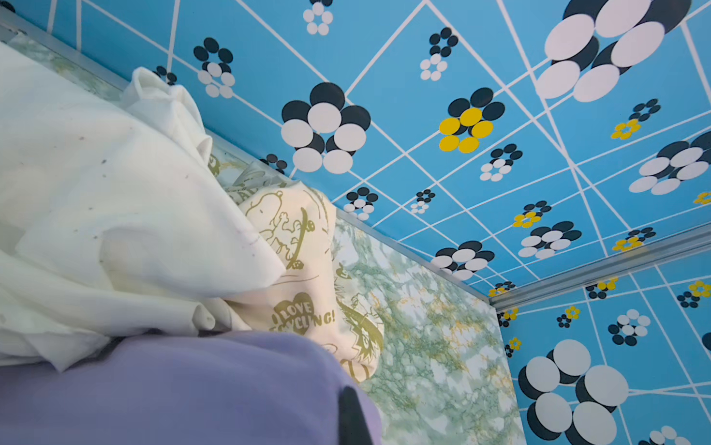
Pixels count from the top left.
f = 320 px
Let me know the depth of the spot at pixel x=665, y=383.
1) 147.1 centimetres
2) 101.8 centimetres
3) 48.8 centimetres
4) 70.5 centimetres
4
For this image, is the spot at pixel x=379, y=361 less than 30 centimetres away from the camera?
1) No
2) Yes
1
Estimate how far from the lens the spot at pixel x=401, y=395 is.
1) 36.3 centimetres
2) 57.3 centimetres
2
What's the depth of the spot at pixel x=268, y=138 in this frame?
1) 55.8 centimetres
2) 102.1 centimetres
1
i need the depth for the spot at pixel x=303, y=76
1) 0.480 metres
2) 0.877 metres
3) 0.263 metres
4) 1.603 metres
1
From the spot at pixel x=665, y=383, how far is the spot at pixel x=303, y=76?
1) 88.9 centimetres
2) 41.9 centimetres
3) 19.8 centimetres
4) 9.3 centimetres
1
